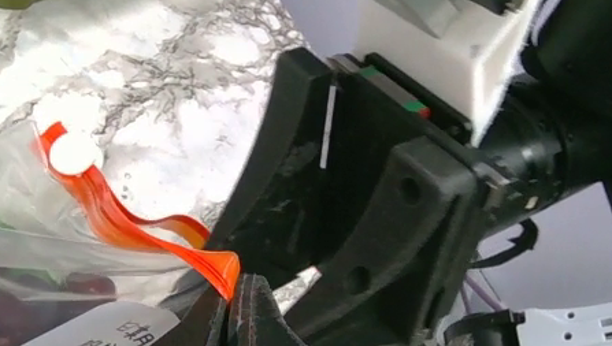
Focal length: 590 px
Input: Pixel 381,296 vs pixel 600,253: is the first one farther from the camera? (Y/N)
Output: N
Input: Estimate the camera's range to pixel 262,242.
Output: Roughly 223 millimeters from the viewpoint.
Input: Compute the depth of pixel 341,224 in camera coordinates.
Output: 227 millimeters or so.
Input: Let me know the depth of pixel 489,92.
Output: That's 176 millimeters.
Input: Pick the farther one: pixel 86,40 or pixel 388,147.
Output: The more distant is pixel 86,40.
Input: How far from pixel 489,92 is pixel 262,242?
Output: Around 97 millimeters.
